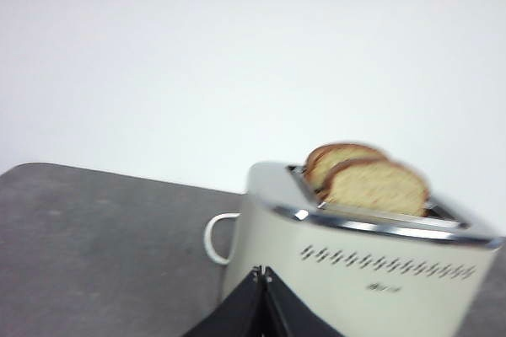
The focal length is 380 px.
Operator: Quick one: lateral offset from the jaws to the bread seen at (378, 184)? Reply in plain English.
Robot: Just about 10.7 centimeters right.
Operator: Estimate depth: the toaster. Reply in plain English.
Robot: It's 34.6 centimeters away.
Operator: Where does the toaster sit laterally compared with the fingertips? Reply in plain English.
Robot: It comes to 11.8 centimeters right.
